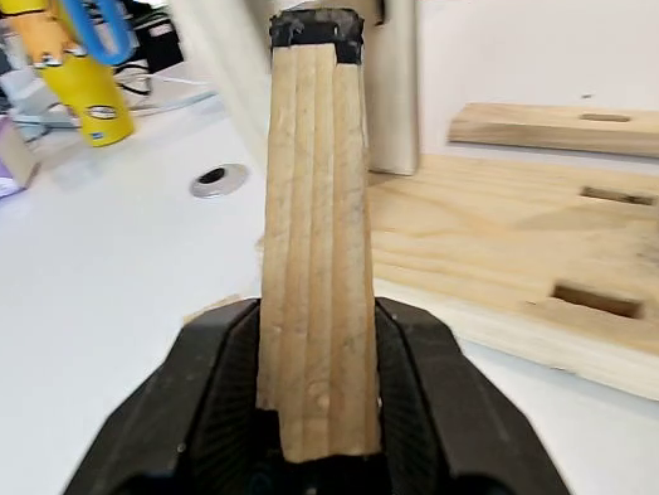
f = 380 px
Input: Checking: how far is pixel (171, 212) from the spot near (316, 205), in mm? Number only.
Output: 280
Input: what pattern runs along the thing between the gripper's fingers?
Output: it has long stripes or ridges running along its length.
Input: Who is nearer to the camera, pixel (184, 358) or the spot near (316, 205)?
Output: pixel (184, 358)
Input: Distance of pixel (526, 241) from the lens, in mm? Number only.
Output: 209
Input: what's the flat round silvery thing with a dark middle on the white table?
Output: it looks like a round cable grommet or hole cover set into the tabletop.
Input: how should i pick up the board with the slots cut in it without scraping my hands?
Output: hold it by its outer edges and watch for rough spots or splinters around the slots.
